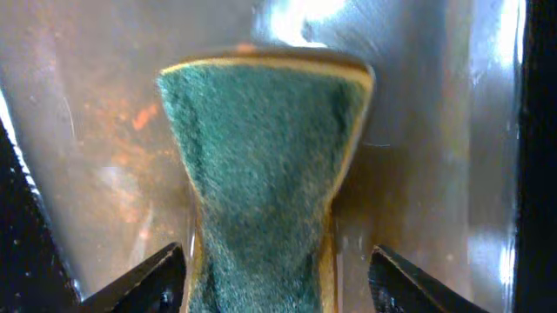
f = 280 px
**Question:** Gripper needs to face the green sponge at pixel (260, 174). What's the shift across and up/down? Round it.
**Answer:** Left: 0 centimeters / up: 3 centimeters.

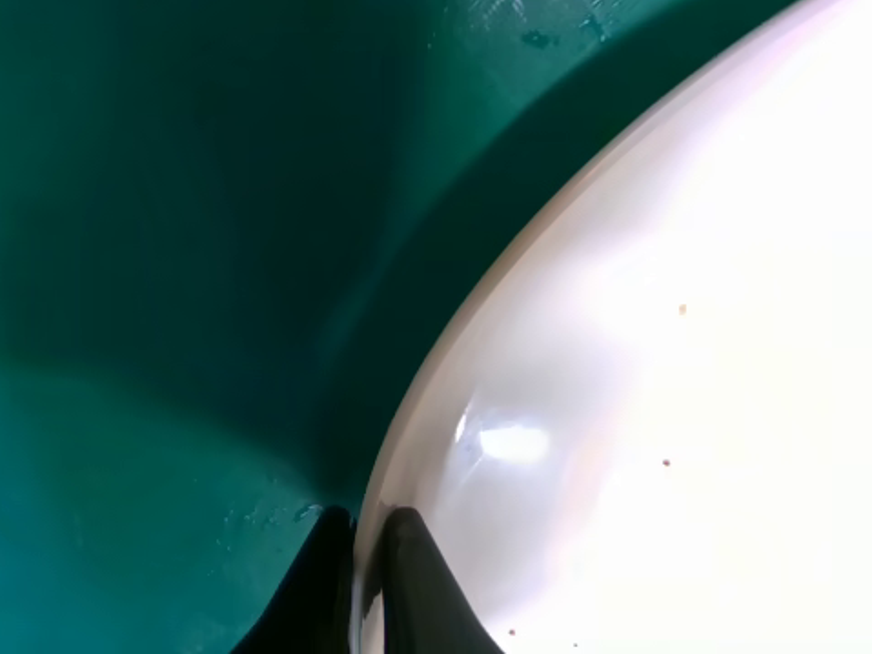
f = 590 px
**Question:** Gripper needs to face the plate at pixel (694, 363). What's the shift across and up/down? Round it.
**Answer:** Right: 5 centimeters / up: 3 centimeters.

